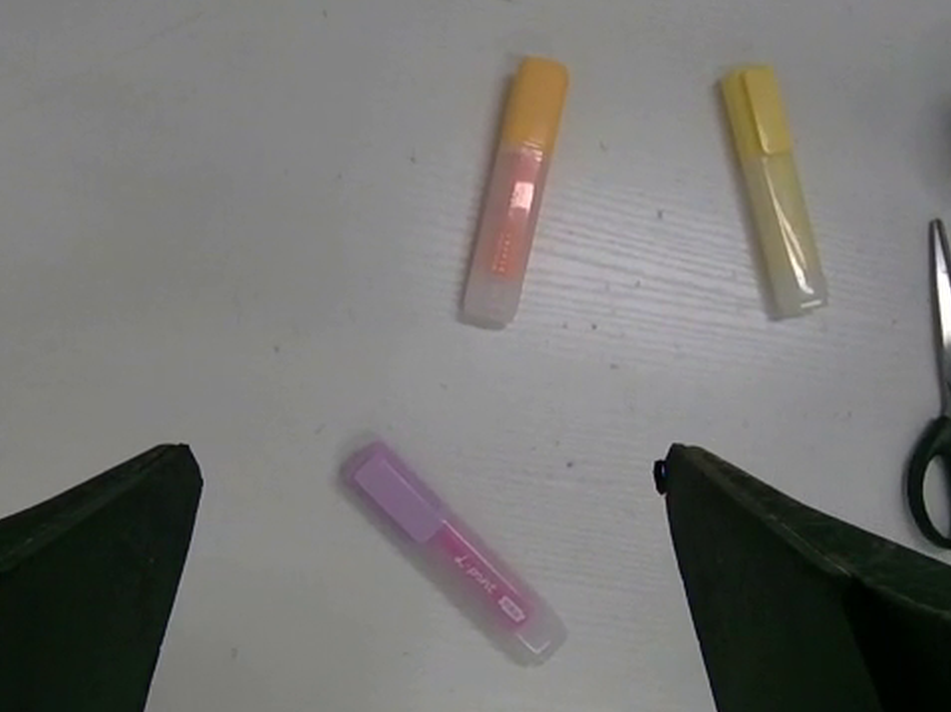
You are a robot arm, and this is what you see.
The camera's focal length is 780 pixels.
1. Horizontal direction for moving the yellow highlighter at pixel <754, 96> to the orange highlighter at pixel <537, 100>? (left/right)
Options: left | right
left
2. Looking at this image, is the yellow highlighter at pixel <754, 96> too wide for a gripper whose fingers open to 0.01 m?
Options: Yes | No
Yes
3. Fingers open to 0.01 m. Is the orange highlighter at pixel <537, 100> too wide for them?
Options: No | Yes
Yes
